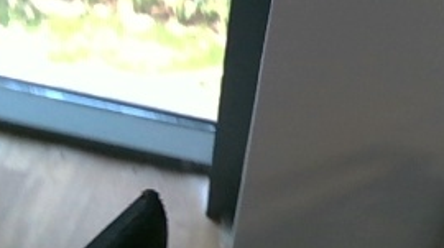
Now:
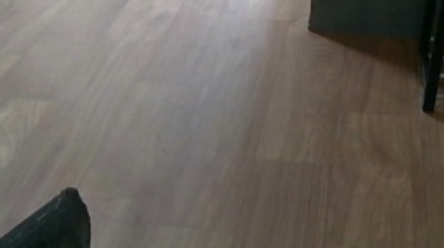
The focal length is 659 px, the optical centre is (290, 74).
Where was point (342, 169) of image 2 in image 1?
hidden
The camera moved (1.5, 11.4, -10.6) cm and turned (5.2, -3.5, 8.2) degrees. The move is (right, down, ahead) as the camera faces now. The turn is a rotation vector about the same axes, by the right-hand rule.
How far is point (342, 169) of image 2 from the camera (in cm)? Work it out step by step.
In image 1: hidden, so can't triangulate
Estimated depth ~ 84.5 cm
